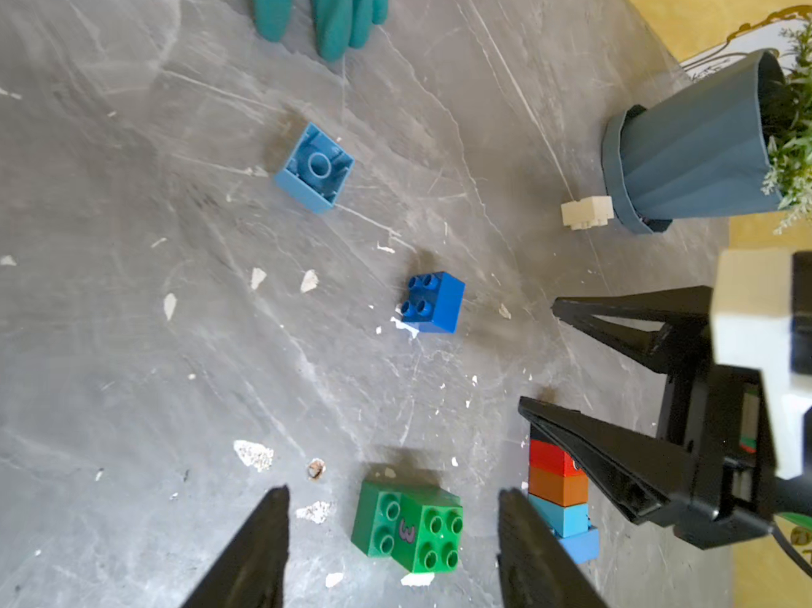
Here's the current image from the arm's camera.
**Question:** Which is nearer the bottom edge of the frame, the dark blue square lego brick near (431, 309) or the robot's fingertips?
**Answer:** The robot's fingertips are closer to the bottom edge than the dark blue square lego brick near (431, 309).

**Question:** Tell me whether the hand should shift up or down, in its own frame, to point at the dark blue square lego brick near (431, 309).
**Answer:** It's down in the gripper's frame.

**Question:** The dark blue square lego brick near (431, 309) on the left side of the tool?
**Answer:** No

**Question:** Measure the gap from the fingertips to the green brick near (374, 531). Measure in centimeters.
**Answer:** 15.1 centimeters, roughly.

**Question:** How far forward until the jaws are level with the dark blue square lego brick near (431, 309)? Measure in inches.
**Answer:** Around 6.0 inches to go.

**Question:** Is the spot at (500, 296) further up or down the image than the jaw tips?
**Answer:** The spot at (500, 296) is further up in the image.

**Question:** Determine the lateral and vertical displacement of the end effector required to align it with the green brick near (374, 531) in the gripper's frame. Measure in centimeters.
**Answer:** It's 0.7 centimeters to the left and 12.8 centimeters down in the gripper's frame.

